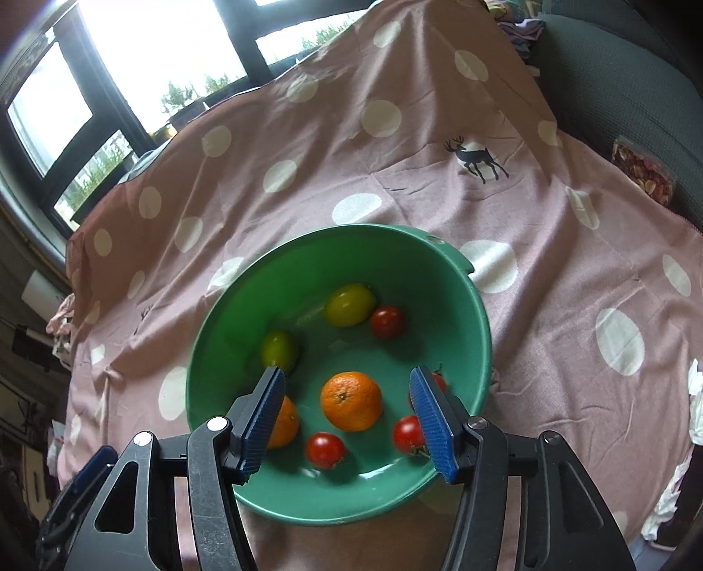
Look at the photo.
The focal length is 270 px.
To move the small red tomato at (325, 449) onto the spot where the green bowl at (411, 270) is, which way and how far in camera left/right, up/down and forward/back? Right: 63mm; up: 125mm; forward: 30mm.
the move from the green fruit at (350, 306) to the small red tomato at (325, 449) in camera left/right, up/down, forward/back? Left: 17mm; down: 99mm; back: 57mm.
With the camera as the reference point, is the smaller red tomato at (408, 439) closer or farther than the green fruit at (350, 306)? Closer.
Starting from the smaller red tomato at (408, 439), which way in the image do you go to reach the green fruit at (350, 306): up or down? Up.
Is the width of the green fruit at (350, 306) larger than 70mm? Write 1 for yes and 0 for no. 0
